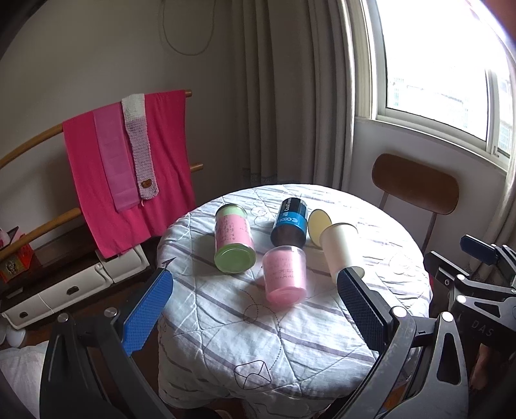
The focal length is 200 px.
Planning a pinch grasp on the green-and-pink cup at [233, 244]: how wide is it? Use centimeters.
6.2 cm wide.
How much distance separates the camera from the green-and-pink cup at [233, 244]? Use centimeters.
Around 29.4 cm.
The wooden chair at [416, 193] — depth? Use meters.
Somewhere near 0.645 m.
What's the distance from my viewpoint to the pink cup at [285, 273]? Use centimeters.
About 24.8 cm from the camera.
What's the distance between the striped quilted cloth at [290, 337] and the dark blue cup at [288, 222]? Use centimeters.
They're about 19.1 cm apart.
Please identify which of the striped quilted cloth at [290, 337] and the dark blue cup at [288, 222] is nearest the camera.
The striped quilted cloth.
